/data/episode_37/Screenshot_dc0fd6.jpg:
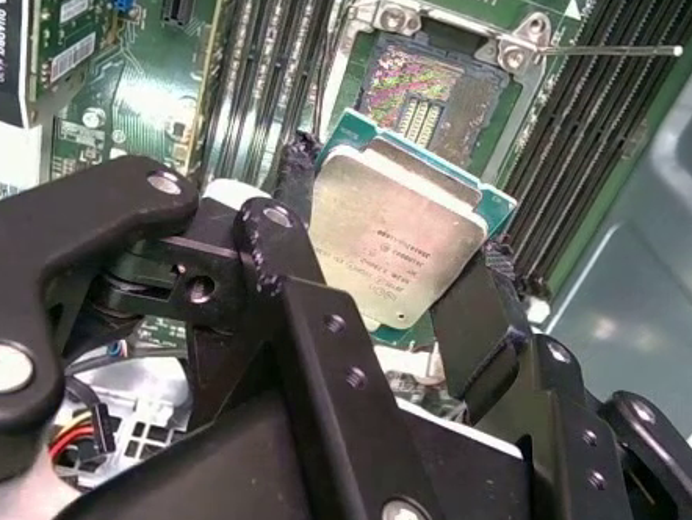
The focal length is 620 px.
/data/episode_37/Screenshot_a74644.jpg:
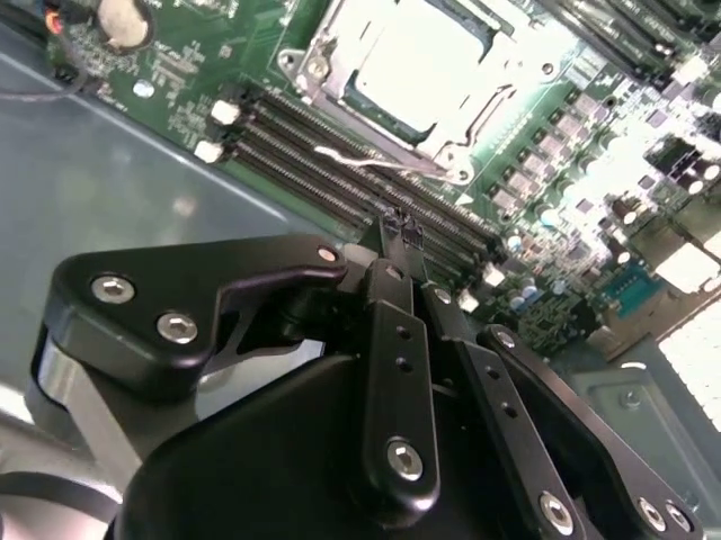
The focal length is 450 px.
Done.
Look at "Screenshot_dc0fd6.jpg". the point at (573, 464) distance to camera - 3.4 inches.
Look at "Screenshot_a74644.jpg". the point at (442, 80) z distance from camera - 7.3 inches.
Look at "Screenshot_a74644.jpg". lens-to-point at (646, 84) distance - 7.3 inches.
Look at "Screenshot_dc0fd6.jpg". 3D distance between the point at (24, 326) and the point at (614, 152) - 9.2 inches.
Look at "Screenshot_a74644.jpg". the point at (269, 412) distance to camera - 2.8 inches.
